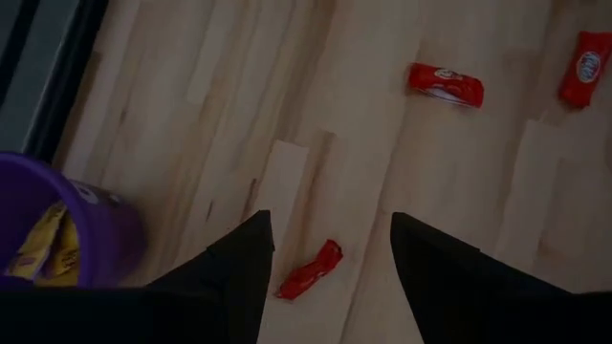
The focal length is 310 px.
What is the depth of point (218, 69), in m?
0.37
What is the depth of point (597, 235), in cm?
34.2
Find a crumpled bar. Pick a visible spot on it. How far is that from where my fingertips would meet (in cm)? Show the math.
Where the fingertips would meet: pixel (336, 229), depth ≈ 11.0 cm
Crumpled bar: pixel (310, 270), depth ≈ 33.0 cm
Forward = object depth − fingertip depth = 33.0 − 11.0 = 22.0 cm
Right of the fingertips ≈ -0.8 cm
Down from the fingertips ≈ 8.3 cm
Distance = √(forward² + right² + down²) = √(22.0² + (-0.8)² + 8.3²) = 23.5 cm
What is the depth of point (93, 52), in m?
0.38
